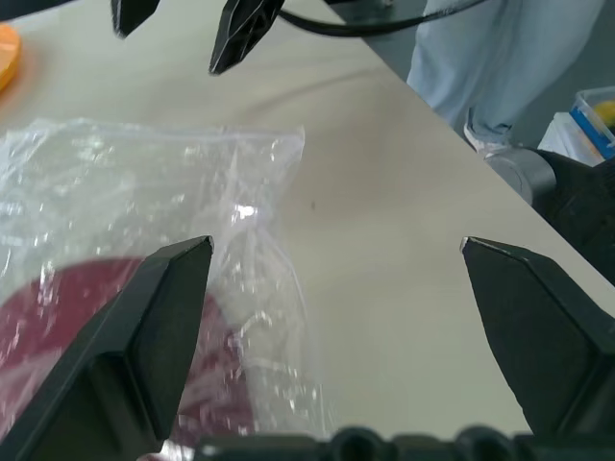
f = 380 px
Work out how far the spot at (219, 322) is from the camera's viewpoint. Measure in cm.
The spot at (219, 322) sits 17.2 centimeters from the camera.
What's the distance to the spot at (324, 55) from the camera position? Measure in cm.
The estimated depth of the spot at (324, 55) from the camera is 29.3 centimeters.
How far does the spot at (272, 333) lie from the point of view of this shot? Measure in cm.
From the lens, the spot at (272, 333) is about 17.0 centimeters away.
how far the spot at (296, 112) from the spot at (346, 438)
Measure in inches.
The actual distance between the spot at (296, 112) and the spot at (346, 438) is close to 9.2 inches.
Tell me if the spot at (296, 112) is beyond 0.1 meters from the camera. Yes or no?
yes
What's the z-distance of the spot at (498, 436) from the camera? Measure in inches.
The spot at (498, 436) lies at roughly 2.0 inches from the camera.
